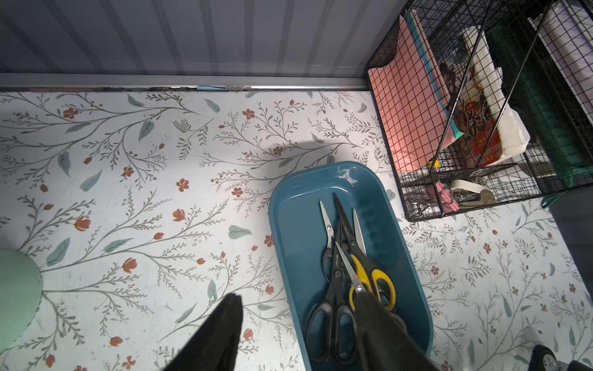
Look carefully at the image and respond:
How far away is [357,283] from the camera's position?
281 millimetres

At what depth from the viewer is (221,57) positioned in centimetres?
34.1

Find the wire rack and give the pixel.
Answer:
(417, 206)

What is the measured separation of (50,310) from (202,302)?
15.3 centimetres

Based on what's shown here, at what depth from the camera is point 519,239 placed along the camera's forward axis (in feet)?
1.288

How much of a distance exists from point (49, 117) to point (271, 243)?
0.331 m

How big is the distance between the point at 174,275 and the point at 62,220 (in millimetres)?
143

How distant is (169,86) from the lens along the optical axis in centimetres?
33.3

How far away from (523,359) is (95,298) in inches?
24.21

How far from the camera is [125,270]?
0.248 meters

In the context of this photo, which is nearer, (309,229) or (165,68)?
(309,229)

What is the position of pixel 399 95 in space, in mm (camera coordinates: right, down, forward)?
(173, -140, 347)

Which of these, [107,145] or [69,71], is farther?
[69,71]

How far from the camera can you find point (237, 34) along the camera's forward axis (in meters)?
0.312

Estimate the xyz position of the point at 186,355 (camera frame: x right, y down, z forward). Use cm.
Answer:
(-3.2, 4.7, 6.1)

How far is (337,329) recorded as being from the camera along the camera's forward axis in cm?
26.8

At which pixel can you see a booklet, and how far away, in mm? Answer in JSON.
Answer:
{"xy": [477, 135], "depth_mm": 327}

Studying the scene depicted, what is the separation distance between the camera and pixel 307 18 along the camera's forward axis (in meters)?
0.309

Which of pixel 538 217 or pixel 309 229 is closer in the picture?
pixel 309 229
